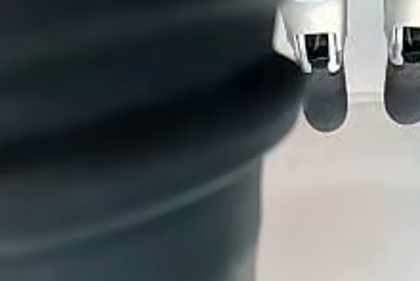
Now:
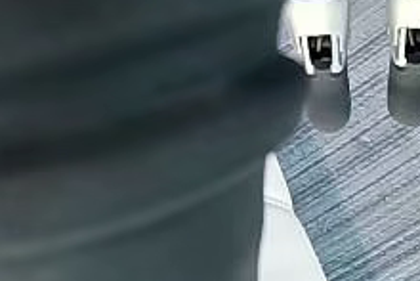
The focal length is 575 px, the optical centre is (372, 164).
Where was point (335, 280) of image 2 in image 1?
out of view
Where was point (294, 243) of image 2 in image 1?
out of view
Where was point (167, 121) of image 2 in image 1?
on the gripper
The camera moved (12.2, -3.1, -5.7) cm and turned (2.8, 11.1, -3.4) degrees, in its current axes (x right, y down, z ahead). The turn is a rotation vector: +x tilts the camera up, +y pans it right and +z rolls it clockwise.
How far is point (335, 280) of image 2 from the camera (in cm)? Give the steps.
In image 1: out of view, so can't triangulate
Depth ≈ 68.3 cm
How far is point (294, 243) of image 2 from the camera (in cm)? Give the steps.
In image 1: out of view, so can't triangulate
Depth ≈ 59.8 cm
